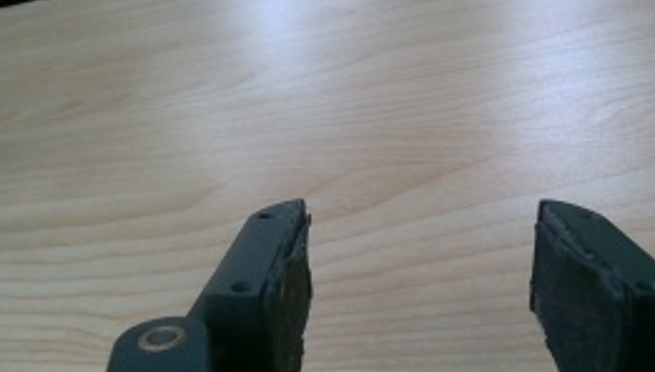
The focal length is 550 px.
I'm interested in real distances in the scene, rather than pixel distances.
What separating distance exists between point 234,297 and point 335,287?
108mm

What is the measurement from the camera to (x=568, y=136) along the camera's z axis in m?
0.200

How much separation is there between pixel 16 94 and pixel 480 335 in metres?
0.364

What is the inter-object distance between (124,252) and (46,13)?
40.7cm

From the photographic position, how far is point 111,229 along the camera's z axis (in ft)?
0.770

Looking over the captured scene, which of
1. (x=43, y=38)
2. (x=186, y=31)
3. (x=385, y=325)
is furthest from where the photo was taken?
(x=43, y=38)

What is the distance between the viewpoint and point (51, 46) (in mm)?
451

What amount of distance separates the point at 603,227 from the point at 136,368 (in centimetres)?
7.0

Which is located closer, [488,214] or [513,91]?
[488,214]

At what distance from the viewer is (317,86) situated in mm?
281

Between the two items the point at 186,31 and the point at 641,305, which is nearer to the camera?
the point at 641,305

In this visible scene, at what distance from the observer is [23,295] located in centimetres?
21.8

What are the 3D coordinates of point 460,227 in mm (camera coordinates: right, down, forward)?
(45, 14, 181)

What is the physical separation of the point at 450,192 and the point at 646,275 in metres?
0.128

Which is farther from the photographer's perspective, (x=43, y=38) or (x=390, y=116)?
(x=43, y=38)

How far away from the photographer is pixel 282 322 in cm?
7.7

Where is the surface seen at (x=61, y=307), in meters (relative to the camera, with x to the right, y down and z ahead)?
(-0.096, 0.045, 0.206)

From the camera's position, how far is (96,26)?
1.513 feet

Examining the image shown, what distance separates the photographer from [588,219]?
8.7cm

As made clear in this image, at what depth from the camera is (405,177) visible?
0.209 metres

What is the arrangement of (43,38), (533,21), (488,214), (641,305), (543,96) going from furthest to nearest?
(43,38) → (533,21) → (543,96) → (488,214) → (641,305)

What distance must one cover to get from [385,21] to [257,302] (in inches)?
10.79

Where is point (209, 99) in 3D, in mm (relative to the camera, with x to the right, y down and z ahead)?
(-62, -46, 302)
